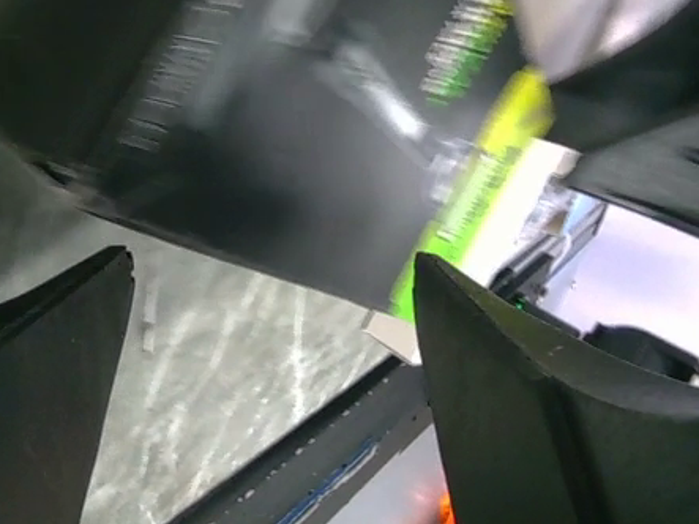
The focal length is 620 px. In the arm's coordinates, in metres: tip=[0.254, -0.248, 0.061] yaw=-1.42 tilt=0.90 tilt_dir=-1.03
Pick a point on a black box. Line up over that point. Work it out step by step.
Black box: at (240, 35)
Where the gripper would land: (271, 263)
Offset right in the picture ≈ -0.017 m
Offset up in the picture ≈ 0.063 m
Picture right, in the arm's axes = (cos(yaw), sin(yaw)) = (cos(-1.42), sin(-1.42)) = (0.150, -0.989)
Picture up, in the arm's axes = (-sin(yaw), cos(yaw)) = (0.989, 0.150)
Move = offset right · picture right + offset up · picture up = -0.017 · (0.150, -0.989) + 0.063 · (0.989, 0.150) = (0.060, 0.026) m
Goal = tip + move = (0.254, -0.248) + (0.060, 0.026) = (0.314, -0.222) m
Distance to move = √(0.060² + 0.026²) = 0.065 m
Lined up before the move (within 0.02 m)? 0.065 ≥ 0.02, so no
